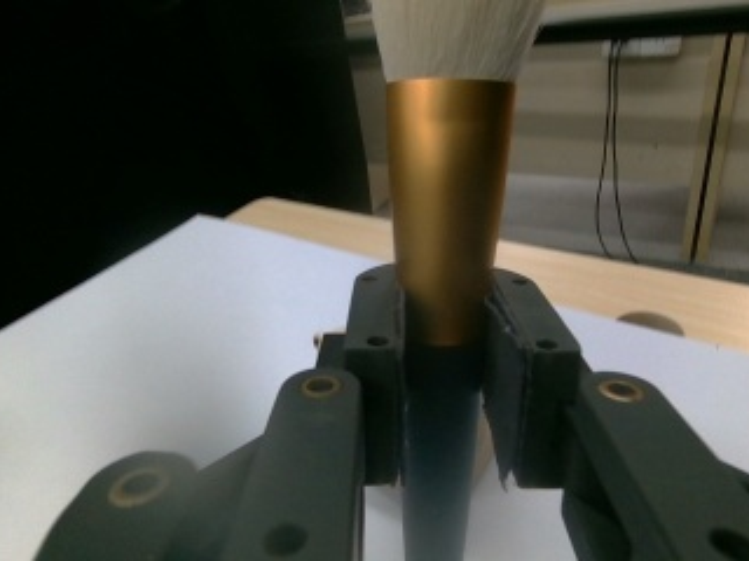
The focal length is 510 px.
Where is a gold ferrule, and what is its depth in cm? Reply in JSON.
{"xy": [448, 113], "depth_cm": 7.1}
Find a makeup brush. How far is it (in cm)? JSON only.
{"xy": [452, 40], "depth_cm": 6.9}
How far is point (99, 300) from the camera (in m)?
0.527
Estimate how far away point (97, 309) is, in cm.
50.9
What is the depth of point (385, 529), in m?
0.268
